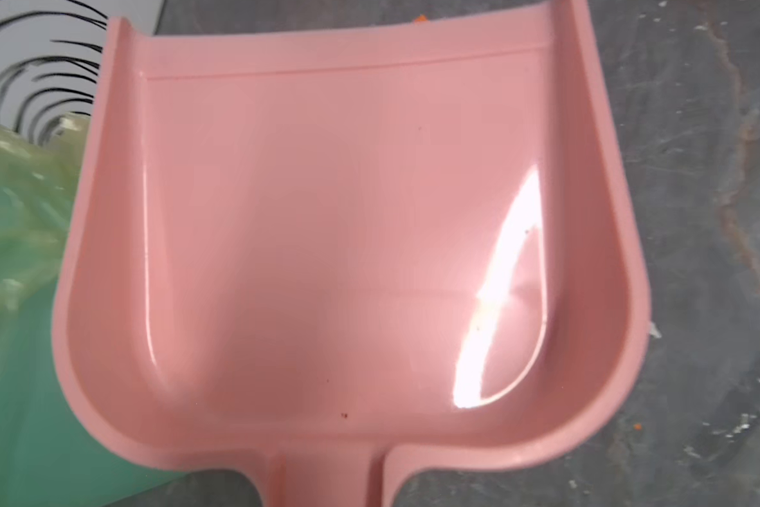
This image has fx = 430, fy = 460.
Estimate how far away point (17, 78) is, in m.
0.485
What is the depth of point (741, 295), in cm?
23.6
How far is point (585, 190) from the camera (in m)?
0.112
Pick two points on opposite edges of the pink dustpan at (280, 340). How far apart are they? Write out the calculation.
Physical size ≈ 13.2 cm
Edge pixels: (56, 362), (648, 305)
Size in pixels = √((648 − 56)² + (362 − 305)²) = 595 px
